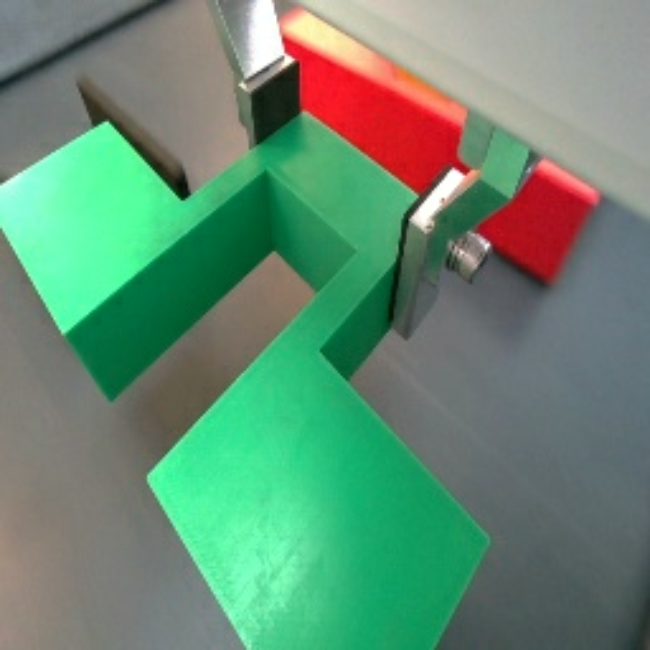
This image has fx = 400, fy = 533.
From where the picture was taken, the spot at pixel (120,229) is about 132 mm away.
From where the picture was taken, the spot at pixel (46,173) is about 144 mm away.
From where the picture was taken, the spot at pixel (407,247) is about 118 mm away.
